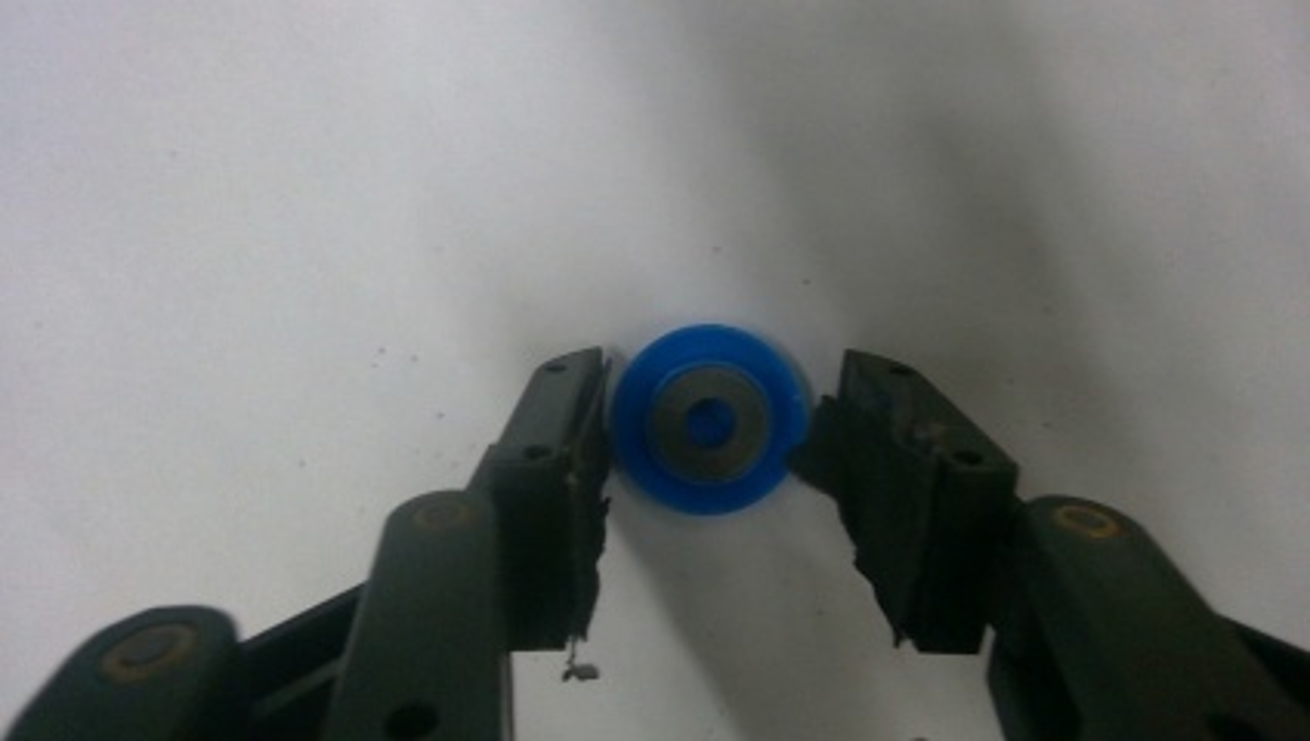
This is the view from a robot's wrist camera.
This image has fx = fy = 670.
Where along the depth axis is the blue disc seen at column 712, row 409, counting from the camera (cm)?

10.2

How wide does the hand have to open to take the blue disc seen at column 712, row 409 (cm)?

2.7

